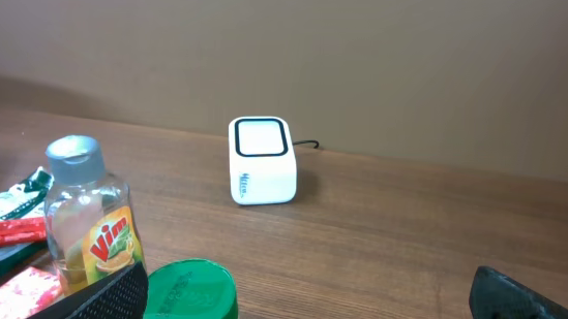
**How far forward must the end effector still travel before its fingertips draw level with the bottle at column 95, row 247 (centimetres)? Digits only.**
11.9

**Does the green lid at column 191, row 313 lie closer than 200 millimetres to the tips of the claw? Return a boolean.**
True

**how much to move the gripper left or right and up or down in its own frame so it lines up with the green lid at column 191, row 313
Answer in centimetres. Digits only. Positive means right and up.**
-7.2, -9.9

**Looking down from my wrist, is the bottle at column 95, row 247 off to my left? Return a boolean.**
True

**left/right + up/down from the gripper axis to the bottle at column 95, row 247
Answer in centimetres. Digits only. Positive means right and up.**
-15.4, -8.6

